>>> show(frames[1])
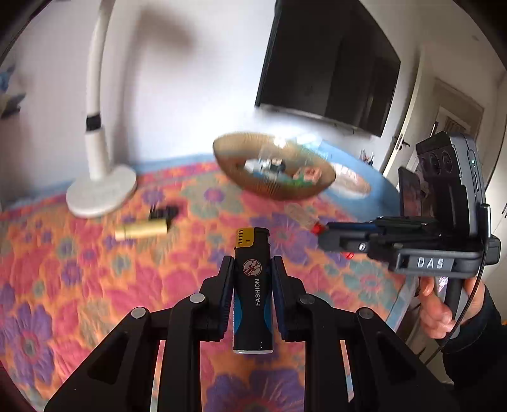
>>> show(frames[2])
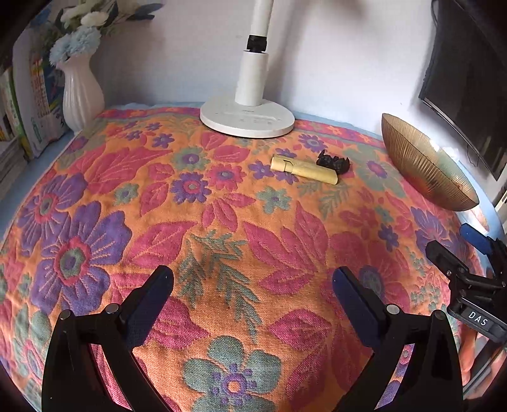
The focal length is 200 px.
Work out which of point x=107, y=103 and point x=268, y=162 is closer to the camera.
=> point x=268, y=162
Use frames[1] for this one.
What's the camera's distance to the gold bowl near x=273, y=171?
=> 45.4 centimeters
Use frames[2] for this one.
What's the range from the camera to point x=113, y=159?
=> 19.0 centimeters
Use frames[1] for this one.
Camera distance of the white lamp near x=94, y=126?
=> 24.2 centimeters
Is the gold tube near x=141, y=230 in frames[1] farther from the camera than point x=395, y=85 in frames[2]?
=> no
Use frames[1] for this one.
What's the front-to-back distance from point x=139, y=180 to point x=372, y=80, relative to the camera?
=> 22.5 centimeters
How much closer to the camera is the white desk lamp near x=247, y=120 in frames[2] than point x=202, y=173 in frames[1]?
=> 14.4 centimeters
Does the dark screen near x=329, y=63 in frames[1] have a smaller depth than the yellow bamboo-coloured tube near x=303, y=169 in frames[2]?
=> no
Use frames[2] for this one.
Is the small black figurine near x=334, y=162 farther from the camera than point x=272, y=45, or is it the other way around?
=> point x=272, y=45
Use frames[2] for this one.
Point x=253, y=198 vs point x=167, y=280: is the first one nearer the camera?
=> no
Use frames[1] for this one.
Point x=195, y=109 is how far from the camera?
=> 42.4 centimeters
